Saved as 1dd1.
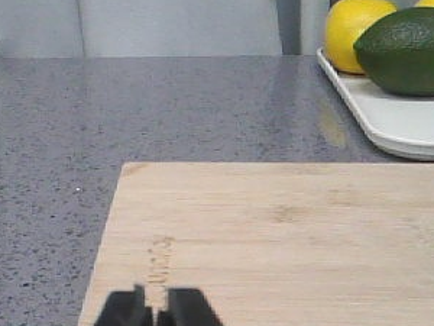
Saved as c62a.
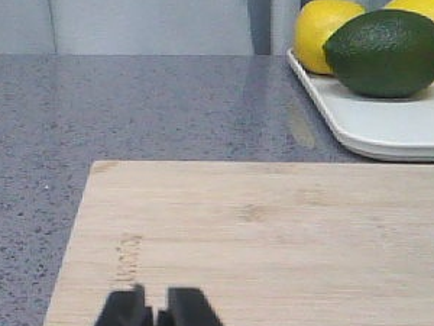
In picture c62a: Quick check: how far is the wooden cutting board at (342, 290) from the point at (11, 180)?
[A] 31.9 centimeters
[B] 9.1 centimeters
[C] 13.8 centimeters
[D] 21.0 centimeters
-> D
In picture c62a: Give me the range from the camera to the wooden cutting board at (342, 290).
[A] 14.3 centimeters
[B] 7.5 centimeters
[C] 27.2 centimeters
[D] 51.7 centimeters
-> C
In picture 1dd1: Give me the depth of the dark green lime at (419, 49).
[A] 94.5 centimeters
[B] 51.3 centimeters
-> B
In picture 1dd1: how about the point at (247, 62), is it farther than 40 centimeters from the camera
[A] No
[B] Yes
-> B
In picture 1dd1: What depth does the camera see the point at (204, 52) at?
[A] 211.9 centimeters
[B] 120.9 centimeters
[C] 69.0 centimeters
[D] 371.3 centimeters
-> C
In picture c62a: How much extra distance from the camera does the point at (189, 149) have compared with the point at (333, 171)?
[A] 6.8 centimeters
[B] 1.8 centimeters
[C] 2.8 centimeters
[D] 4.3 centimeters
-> A
